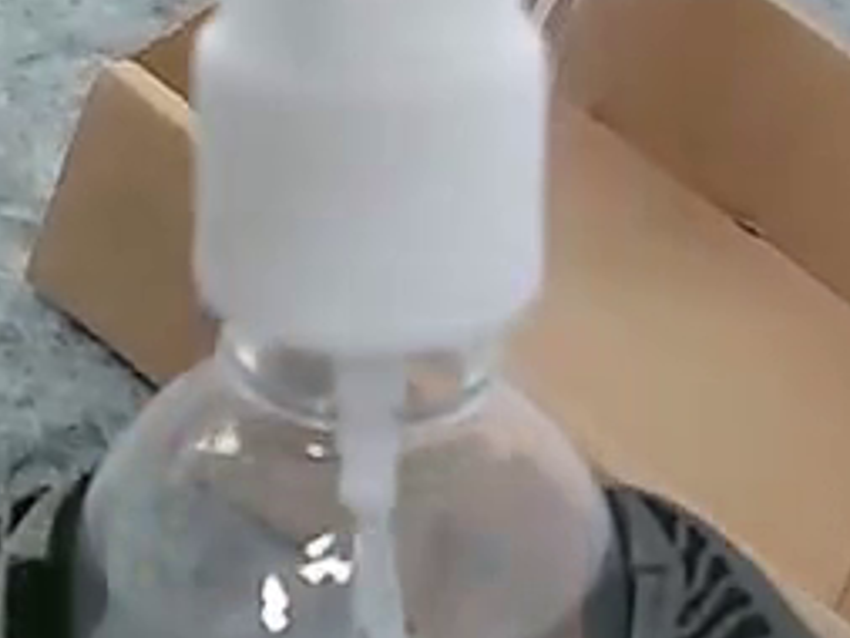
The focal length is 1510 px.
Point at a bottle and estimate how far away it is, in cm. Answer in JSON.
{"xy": [344, 629], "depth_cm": 10.9}
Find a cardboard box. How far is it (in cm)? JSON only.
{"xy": [801, 330], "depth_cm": 34.7}
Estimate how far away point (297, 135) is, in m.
0.090
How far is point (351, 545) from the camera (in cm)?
10.7
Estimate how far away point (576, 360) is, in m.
0.314
